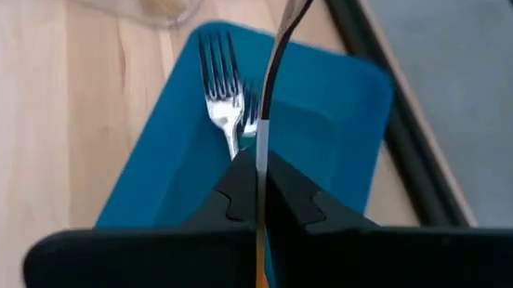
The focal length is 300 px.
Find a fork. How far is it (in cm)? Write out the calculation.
Pixel: (222, 85)
Edge pixels: (204, 98), (242, 93)
Size in pixels = √((242 − 204)² + (98 − 93)²) = 38 px
Actual size ≈ 2.6 cm
Distance from the camera = focal length × actual size / size in pixels = 300 × 2.6 / 38 = 20.5 cm
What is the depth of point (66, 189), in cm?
22.6
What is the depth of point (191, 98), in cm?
21.3
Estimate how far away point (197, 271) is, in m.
0.036
